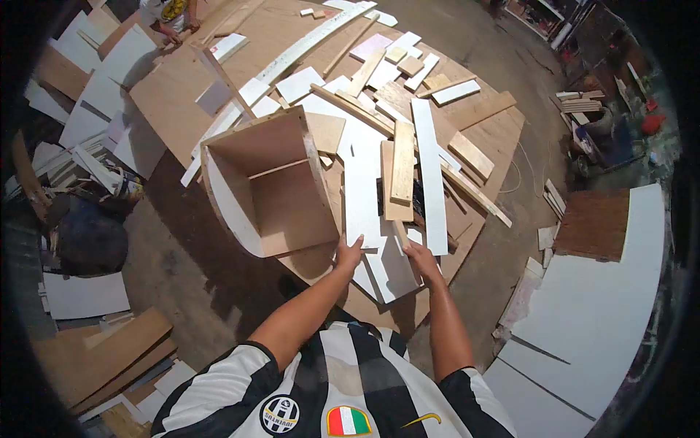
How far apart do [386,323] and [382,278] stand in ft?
0.57

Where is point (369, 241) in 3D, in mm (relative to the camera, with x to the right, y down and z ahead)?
(70, 97, 699)

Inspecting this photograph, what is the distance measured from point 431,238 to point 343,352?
45.1 centimetres

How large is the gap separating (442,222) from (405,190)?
16.5 cm

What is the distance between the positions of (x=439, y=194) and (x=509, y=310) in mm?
1355

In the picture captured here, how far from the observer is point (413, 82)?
80.0 centimetres

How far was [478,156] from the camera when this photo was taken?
73.6 centimetres

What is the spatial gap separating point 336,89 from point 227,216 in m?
0.61

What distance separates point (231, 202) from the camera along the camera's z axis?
0.56 metres

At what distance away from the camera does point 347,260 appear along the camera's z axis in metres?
0.58

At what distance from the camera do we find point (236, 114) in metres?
0.77

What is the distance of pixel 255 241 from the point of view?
0.67m

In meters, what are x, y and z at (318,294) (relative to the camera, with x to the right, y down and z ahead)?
(-0.061, 0.178, 0.453)

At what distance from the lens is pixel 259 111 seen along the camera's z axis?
0.70 m

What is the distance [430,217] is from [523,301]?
137.4cm

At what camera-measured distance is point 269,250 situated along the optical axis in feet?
2.35

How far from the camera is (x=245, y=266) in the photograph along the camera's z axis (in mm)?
1443

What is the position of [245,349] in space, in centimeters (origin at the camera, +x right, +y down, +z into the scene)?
(-15.8, 21.3, 27.1)
